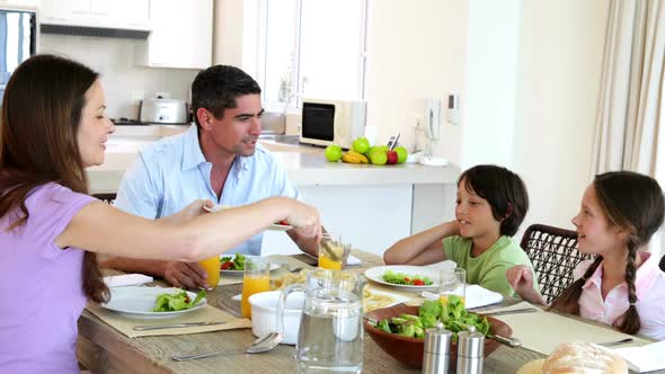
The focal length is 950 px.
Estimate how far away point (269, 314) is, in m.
1.836
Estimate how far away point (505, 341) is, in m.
1.659
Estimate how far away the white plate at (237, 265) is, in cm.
244.9
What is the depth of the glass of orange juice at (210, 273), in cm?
228.9
